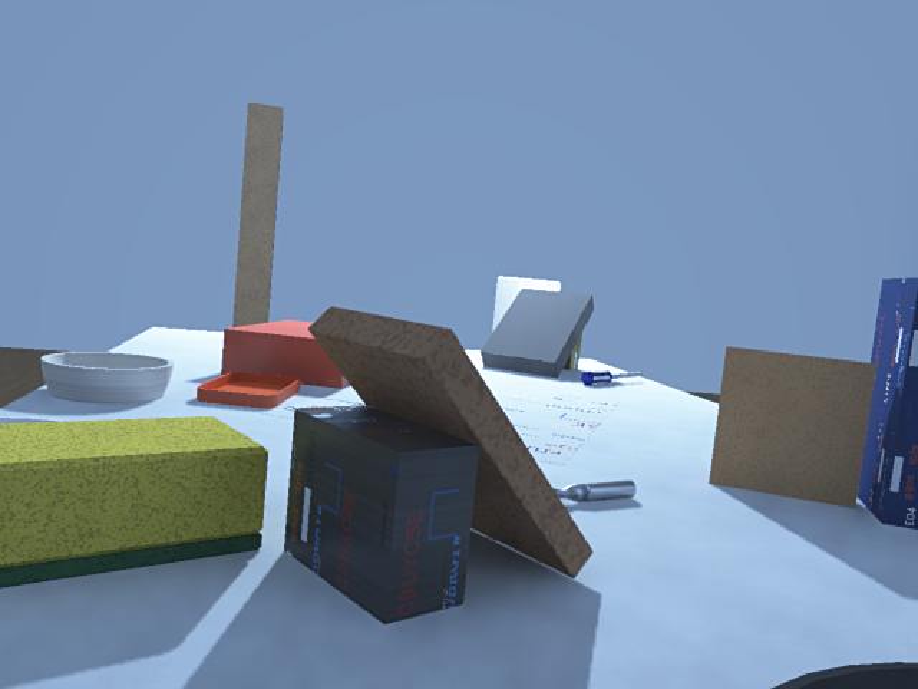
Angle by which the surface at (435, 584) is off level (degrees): 90
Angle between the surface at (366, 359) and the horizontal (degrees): 46
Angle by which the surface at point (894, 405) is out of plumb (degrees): 1
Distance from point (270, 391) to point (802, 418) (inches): 15
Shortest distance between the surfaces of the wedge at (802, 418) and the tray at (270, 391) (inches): 12
